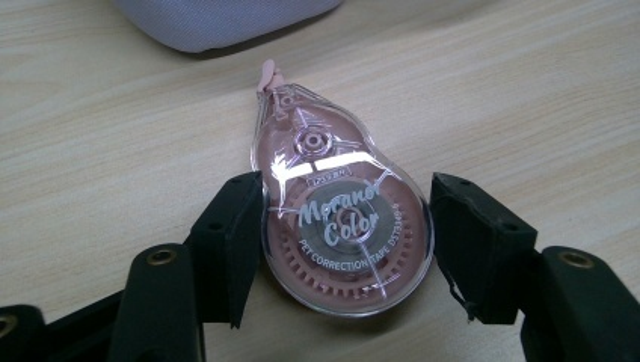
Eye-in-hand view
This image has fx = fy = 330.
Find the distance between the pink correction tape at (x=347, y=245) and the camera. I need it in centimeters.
It's roughly 8.5 cm from the lens.
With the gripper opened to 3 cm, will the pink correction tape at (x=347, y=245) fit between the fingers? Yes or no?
No.
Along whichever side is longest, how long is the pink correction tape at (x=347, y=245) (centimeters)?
My estimate is 6.3 cm.
